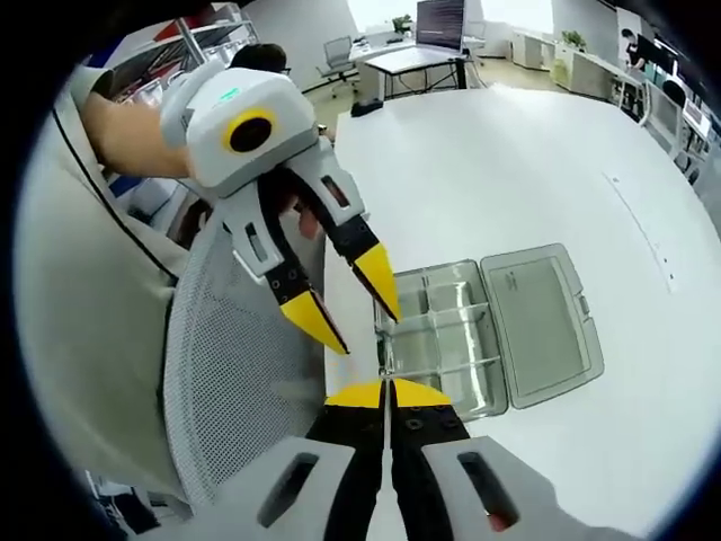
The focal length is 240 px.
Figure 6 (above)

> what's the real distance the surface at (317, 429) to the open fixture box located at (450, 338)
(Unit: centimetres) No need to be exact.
22 centimeters.
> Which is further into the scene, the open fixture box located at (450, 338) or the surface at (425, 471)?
The open fixture box located at (450, 338).
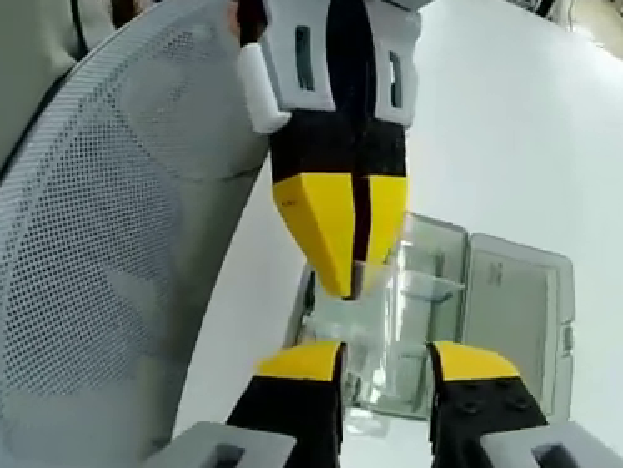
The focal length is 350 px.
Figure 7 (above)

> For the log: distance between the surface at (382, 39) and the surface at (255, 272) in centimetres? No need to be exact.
22 centimeters.
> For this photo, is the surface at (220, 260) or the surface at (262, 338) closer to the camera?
The surface at (262, 338).
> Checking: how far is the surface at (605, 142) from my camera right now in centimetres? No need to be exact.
40 centimeters.
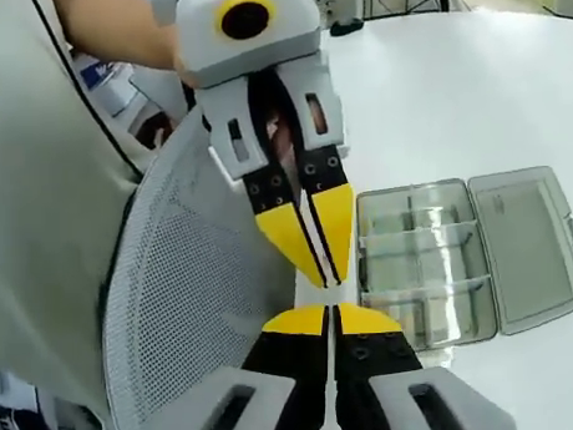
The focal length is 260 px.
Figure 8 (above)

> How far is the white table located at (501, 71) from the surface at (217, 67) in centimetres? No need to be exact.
51 centimeters.
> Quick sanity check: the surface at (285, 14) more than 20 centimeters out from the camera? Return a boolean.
False
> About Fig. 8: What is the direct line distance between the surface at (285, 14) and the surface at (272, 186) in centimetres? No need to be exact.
9 centimeters.
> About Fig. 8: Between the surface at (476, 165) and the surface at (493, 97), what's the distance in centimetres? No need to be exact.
16 centimeters.
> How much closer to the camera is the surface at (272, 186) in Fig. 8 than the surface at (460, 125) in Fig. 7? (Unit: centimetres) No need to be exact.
25 centimeters.
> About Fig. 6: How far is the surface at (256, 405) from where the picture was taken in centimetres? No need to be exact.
24 centimeters.
